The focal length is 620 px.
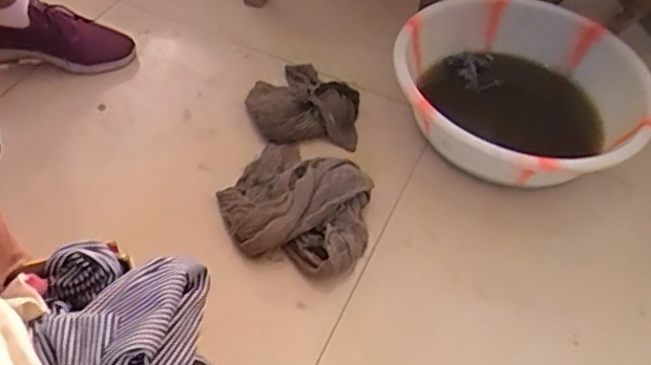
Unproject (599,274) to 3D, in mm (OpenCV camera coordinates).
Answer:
(326, 110, 752)

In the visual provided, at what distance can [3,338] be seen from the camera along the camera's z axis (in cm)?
38.8

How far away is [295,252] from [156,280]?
331 mm

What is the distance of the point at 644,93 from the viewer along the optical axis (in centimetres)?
80.4

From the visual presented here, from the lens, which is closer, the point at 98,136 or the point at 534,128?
the point at 98,136

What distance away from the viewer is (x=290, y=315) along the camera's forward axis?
0.717 metres

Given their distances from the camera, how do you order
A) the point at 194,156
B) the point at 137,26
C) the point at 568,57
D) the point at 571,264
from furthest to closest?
the point at 137,26 → the point at 568,57 → the point at 194,156 → the point at 571,264

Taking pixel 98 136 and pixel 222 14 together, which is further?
pixel 222 14

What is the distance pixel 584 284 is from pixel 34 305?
0.593 meters

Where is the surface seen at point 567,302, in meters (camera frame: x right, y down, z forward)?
(0.277, 0.138, 0.722)

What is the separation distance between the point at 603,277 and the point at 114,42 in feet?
2.451

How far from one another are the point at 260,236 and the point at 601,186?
20.41 inches

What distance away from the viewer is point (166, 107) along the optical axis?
2.951ft

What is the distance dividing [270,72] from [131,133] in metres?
0.227

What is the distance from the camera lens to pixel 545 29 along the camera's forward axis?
0.932m

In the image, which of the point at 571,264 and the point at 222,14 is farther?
the point at 222,14

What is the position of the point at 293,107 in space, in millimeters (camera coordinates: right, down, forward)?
(-45, -105, 864)

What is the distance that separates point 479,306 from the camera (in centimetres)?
72.2

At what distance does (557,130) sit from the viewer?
3.364 feet

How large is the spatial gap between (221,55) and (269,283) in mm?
412

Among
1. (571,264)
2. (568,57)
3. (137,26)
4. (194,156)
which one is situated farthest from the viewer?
(137,26)

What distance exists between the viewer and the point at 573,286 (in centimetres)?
73.5

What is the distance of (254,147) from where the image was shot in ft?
2.792
